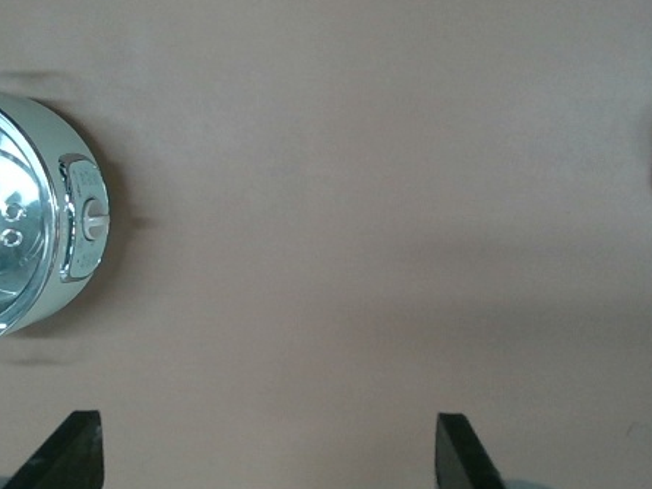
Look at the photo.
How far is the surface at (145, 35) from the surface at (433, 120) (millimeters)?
318 mm
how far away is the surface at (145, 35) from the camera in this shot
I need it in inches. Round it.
23 in
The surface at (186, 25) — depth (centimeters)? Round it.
59 cm
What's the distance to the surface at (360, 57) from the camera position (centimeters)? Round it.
59 cm
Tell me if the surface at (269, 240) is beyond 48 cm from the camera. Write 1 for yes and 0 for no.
1
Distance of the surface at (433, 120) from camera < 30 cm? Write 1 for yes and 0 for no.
0
